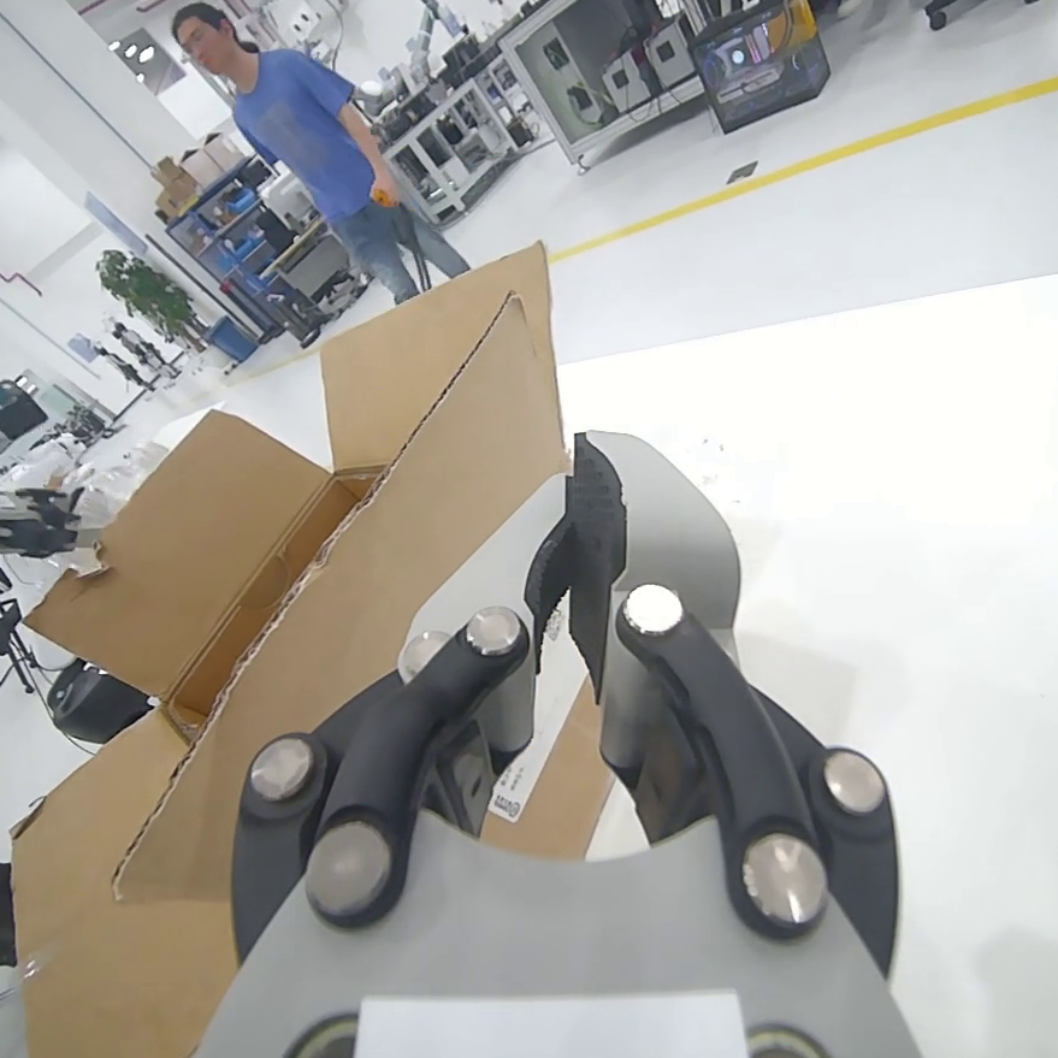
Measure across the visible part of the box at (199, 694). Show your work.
Real size ≈ 44.0 cm
Edge pixels: (25, 968), (467, 275)
Size in pixels = √((467 − 25)² + (968 − 275)²) = 822 px
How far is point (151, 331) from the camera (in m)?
4.98
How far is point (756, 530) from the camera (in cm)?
41.6
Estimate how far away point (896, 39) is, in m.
2.31
